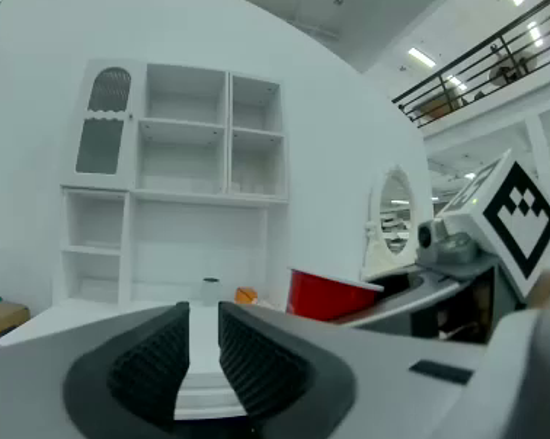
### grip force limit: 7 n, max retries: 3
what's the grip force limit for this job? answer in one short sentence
the grip force limit is 7 n.

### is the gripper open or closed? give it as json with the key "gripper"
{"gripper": "open"}

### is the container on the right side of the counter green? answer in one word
no

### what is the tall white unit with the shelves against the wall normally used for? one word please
storage

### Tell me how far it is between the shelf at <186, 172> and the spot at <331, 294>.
I'd say 104.9 centimetres.

